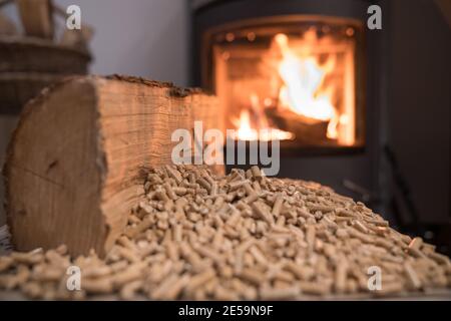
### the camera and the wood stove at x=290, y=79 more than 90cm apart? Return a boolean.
true

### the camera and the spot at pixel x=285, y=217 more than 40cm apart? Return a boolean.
true

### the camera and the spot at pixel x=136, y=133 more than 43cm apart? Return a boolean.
true

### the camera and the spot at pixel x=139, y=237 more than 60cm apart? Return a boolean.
true

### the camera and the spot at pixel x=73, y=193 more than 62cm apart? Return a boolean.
true

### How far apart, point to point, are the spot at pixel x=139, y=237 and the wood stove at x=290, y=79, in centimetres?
approx. 78.0cm

